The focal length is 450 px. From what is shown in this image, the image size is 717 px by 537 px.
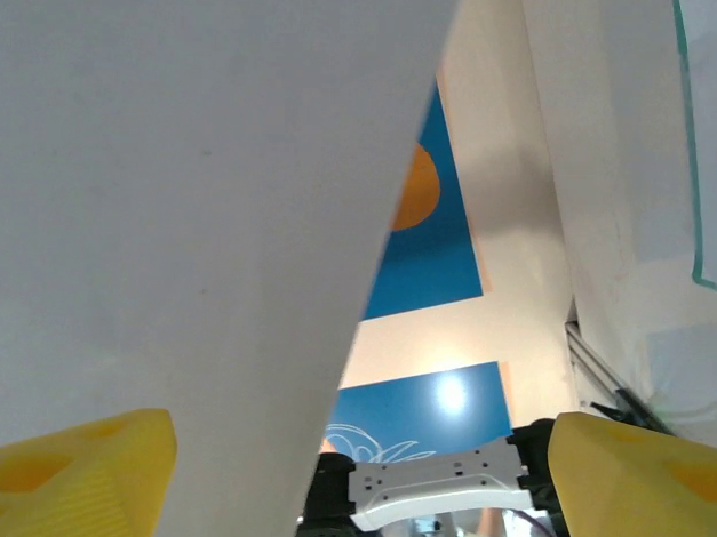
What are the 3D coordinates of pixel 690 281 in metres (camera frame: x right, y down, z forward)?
(0.259, 0.010, 0.349)

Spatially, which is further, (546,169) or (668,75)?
(546,169)

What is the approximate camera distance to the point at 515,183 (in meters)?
0.738

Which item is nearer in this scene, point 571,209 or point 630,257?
point 630,257

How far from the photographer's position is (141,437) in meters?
0.080

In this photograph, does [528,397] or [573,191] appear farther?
[528,397]

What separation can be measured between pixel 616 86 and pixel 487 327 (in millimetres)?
477

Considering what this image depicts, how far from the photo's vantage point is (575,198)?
58.2cm

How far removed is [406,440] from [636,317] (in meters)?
0.521

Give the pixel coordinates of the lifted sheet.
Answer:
(198,226)

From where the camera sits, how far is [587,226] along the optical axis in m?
0.562

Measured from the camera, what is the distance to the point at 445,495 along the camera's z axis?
0.485m

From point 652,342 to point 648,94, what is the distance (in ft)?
0.785

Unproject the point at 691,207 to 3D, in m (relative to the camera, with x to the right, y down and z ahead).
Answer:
(0.242, -0.044, 0.324)

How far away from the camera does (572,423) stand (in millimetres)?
85

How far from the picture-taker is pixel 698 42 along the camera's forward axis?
0.916 feet

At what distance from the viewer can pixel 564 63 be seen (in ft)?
1.686

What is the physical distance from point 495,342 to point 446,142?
0.358 m
